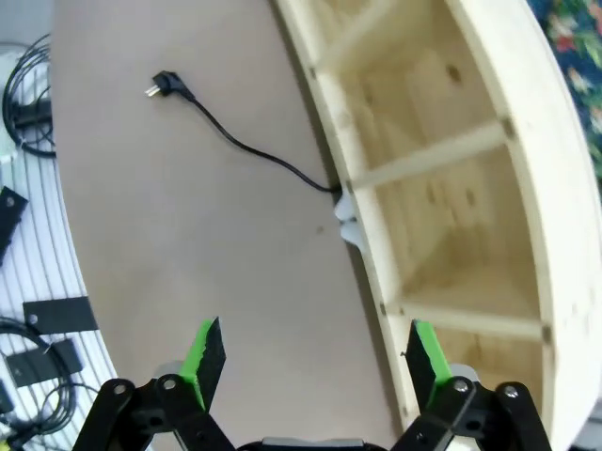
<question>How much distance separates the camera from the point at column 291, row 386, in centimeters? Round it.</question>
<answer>49</answer>
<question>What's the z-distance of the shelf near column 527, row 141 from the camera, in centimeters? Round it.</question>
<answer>24</answer>
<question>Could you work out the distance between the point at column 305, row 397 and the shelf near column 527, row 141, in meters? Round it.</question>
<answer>0.47</answer>
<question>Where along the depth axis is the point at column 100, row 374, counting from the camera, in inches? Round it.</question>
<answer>19</answer>
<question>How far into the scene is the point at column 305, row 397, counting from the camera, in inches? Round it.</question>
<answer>20</answer>
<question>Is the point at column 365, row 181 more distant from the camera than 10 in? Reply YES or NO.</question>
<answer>YES</answer>
